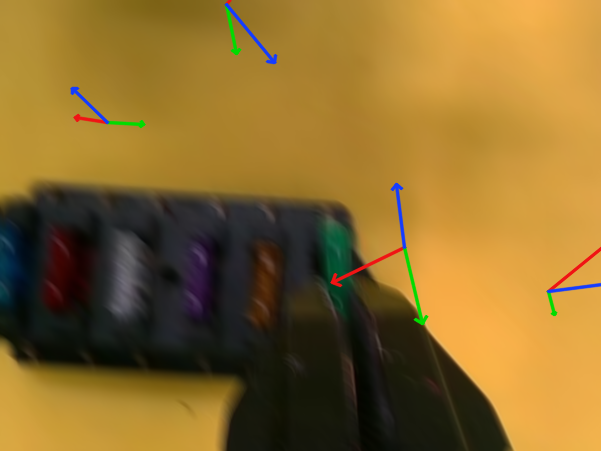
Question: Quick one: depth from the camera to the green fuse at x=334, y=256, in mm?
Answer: 93

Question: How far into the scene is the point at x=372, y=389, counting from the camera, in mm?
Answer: 67

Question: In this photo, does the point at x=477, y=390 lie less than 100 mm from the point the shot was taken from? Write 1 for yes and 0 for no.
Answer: 1

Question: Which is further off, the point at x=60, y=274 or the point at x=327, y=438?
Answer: point at x=60, y=274

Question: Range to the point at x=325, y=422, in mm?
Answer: 59

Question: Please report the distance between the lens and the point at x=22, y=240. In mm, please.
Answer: 130

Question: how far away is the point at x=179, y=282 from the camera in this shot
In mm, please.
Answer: 133

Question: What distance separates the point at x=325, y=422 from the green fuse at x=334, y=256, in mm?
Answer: 38

